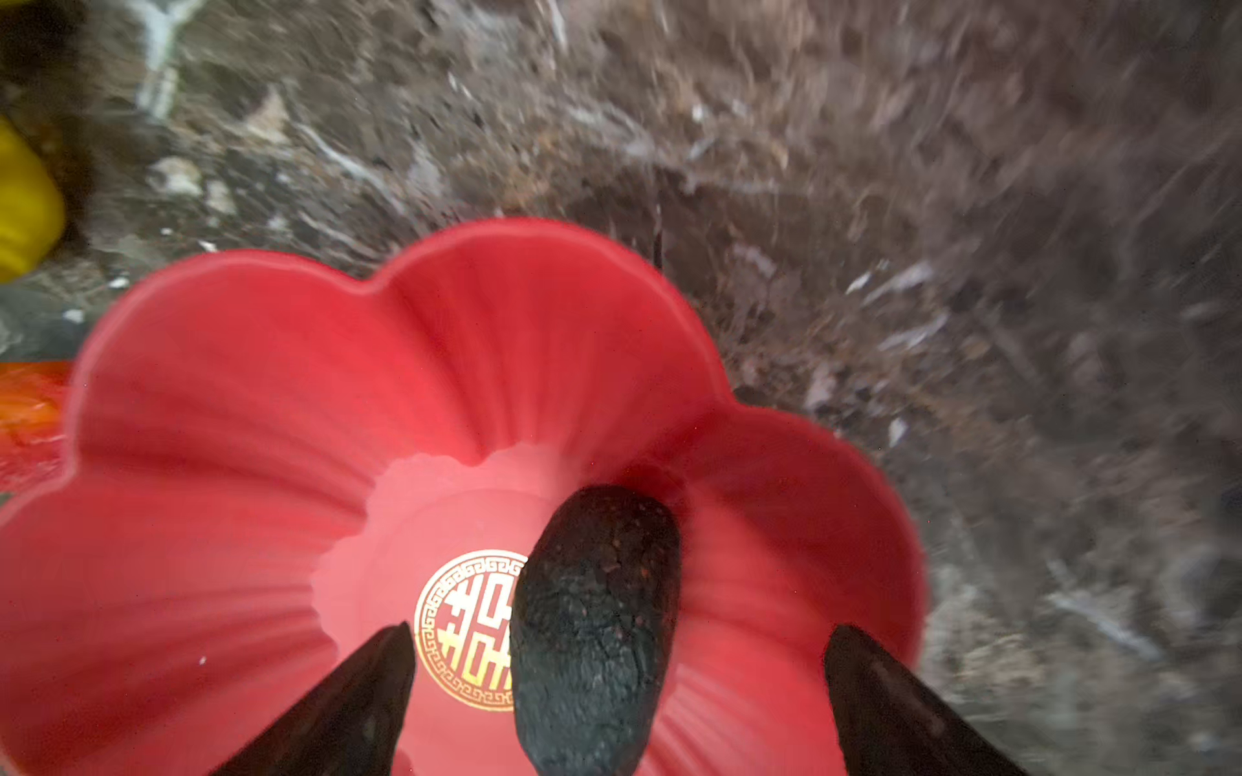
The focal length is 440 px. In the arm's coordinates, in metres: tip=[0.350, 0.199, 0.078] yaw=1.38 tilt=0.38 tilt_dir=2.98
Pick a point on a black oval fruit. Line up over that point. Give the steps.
Black oval fruit: at (596, 625)
Where the gripper would land: (618, 613)
Offset right in the picture ≈ -0.005 m
Offset up in the picture ≈ -0.003 m
Picture right, in the arm's axes = (cos(yaw), sin(yaw)) = (cos(1.38), sin(1.38)) = (0.190, 0.982)
Picture up, in the arm's axes = (-sin(yaw), cos(yaw)) = (-0.982, 0.190)
Move = offset right · picture right + offset up · picture up = -0.005 · (0.190, 0.982) + (-0.003) · (-0.982, 0.190) = (0.002, -0.005) m
Goal = tip + move = (0.350, 0.199) + (0.002, -0.005) = (0.352, 0.194) m
Distance to move = √(0.002² + (-0.005)²) = 0.005 m
Lined up before the move (within 0.02 m)? 0.005 < 0.02, so yes
